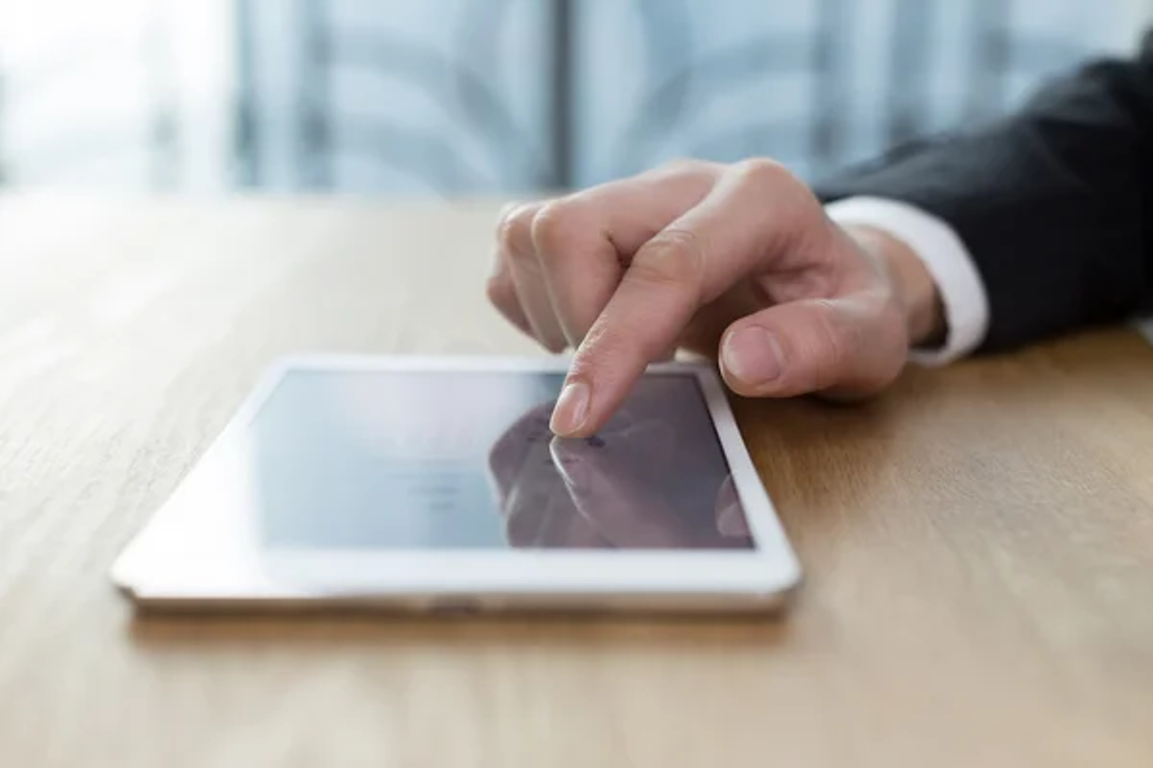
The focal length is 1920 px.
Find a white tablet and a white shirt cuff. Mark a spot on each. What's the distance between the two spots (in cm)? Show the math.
White tablet: at (466, 496), depth ≈ 43.1 cm
White shirt cuff: at (938, 267), depth ≈ 58.2 cm
Gap across the image ≈ 14.8 cm
Depth gap = 58.2 − 43.1 = 15.1 cm
Straight-line distance = √(gap across the image² + depth gap²) = √(14.8² + 15.1²) = 21.1 cm
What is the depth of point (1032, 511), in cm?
44.3
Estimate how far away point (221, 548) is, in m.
0.402
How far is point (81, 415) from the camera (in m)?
0.503
